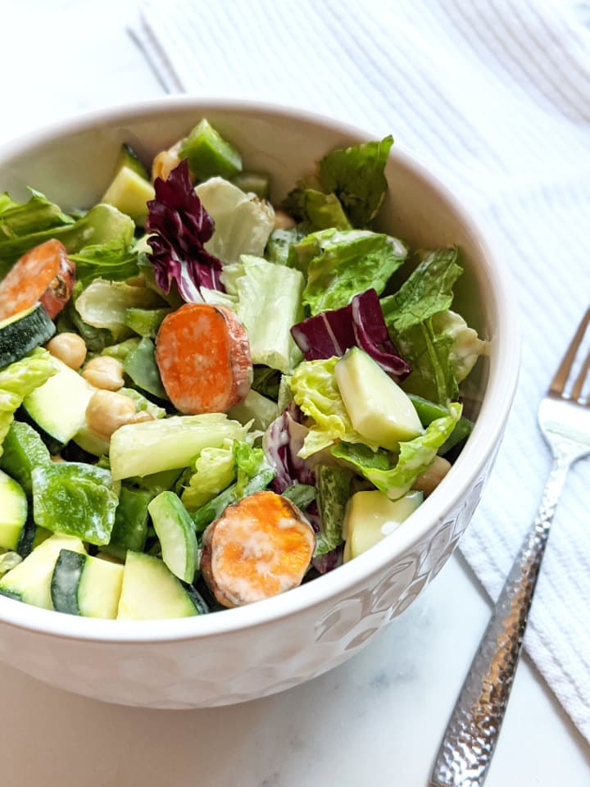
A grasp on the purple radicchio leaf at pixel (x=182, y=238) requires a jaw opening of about 2.1cm.
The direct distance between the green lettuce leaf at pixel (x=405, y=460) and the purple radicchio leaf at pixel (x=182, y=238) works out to 11.7cm.
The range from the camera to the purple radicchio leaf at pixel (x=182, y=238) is 43.6cm.
